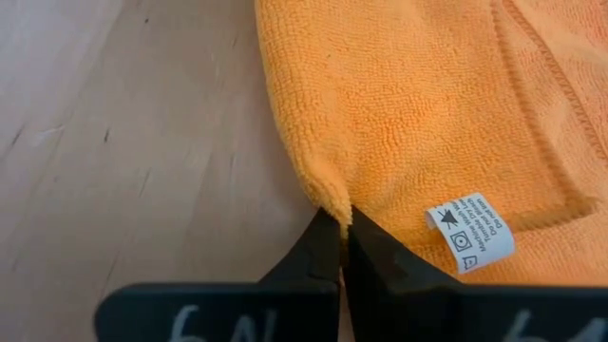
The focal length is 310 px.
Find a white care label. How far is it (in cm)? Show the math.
Location: (470, 233)
Endpoints: (454, 200), (491, 263)
Apparent size = sqrt((491 - 454)^2 + (263 - 200)^2) = 73 px
Physical size ≈ 2.5 cm
Depth = focal length * physical size / apparent size = 310 * 2.5 / 73 = 10.6 cm
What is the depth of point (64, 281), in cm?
8.9
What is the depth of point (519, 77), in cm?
14.1
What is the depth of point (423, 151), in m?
0.121
